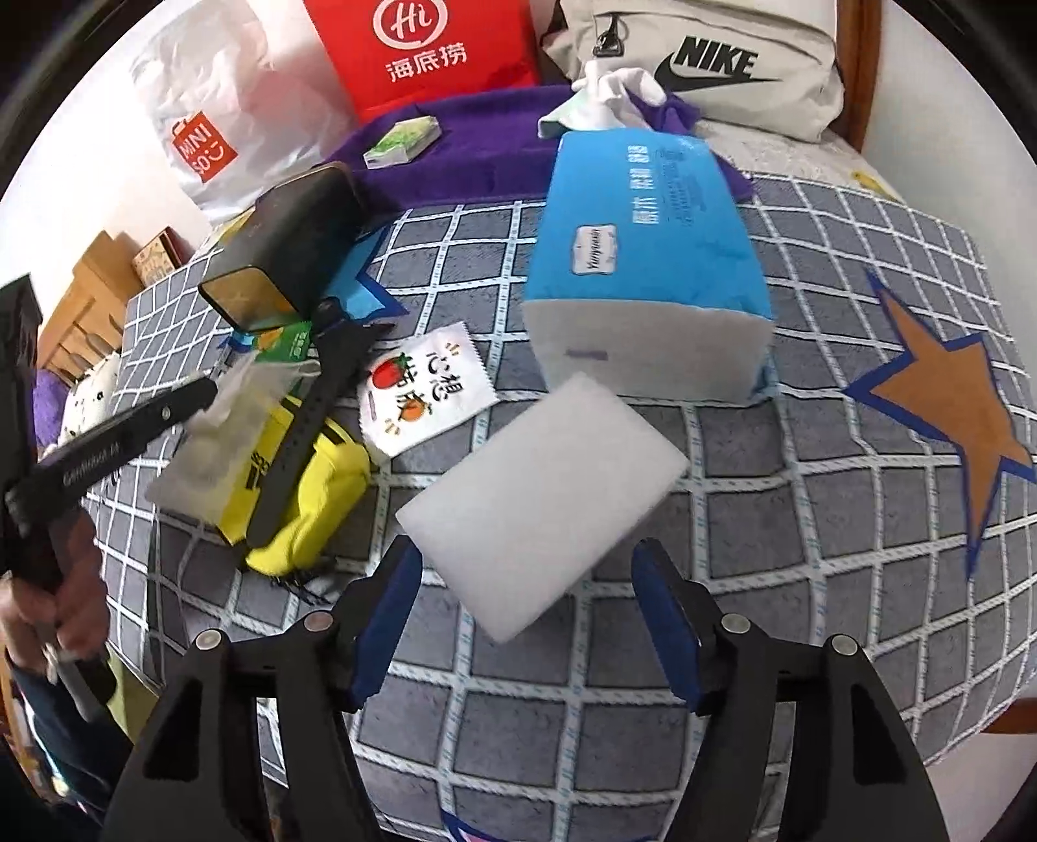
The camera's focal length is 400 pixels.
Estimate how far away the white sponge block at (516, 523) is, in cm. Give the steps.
True size: about 7.9 cm
Edge pixels: (445, 582), (644, 421)
Size in pixels = sqrt((644 - 445)^2 + (582 - 421)^2) = 256 px
Distance from the camera = focal length * true size / size in pixels = 400 * 7.9 / 256 = 12.3 cm
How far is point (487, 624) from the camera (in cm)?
10.4
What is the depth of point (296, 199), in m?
0.20
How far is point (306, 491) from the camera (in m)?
0.14
